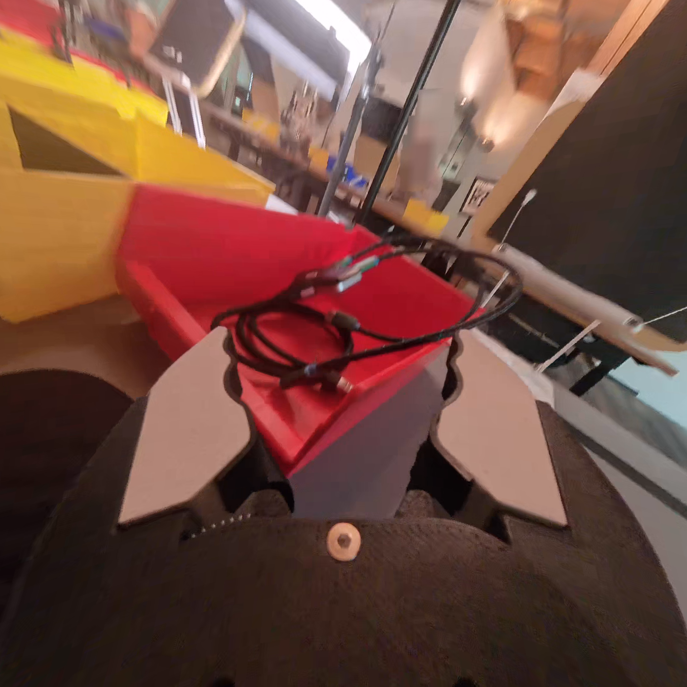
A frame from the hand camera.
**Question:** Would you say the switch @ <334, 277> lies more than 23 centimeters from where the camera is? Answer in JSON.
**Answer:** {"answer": true}

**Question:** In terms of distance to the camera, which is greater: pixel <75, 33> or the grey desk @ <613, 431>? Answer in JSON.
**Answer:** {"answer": "pixel <75, 33>"}

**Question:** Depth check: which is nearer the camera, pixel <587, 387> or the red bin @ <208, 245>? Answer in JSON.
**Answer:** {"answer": "red bin @ <208, 245>"}

